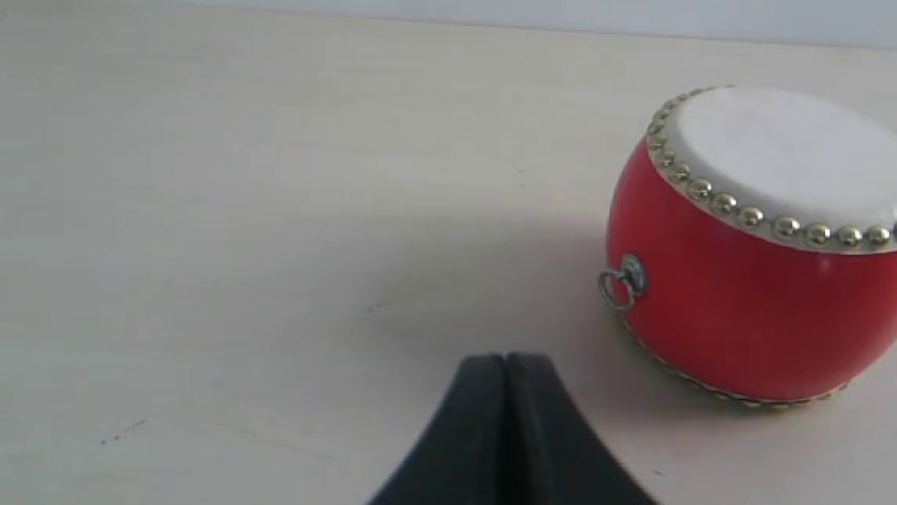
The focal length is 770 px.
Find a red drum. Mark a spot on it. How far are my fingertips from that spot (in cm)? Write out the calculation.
Where the fingertips would meet: at (507, 409), depth ≈ 12.0 cm
Red drum: at (772, 224), depth ≈ 28.7 cm
Forward = object depth − fingertip depth = 28.7 − 12.0 = 16.7 cm
Right of the fingertips ≈ 10.1 cm
Down from the fingertips ≈ -2.5 cm
Total distance = √(forward² + right² + down²) = √(16.7² + 10.1² + (-2.5)²) = 19.7 cm
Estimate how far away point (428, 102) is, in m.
0.547
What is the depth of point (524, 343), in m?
0.363
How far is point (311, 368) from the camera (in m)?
0.340
